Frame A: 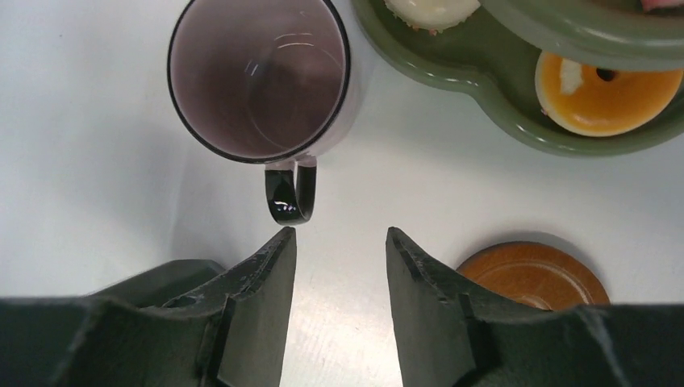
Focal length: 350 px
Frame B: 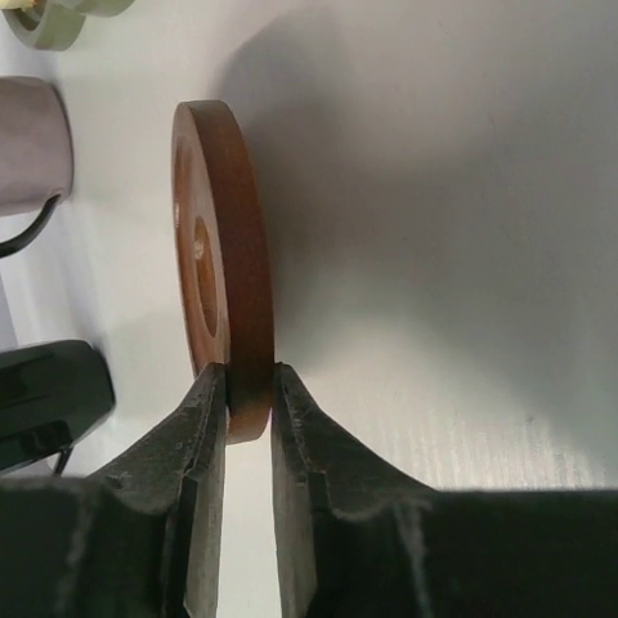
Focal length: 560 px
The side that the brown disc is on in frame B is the left.
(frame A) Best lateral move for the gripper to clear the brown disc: left.
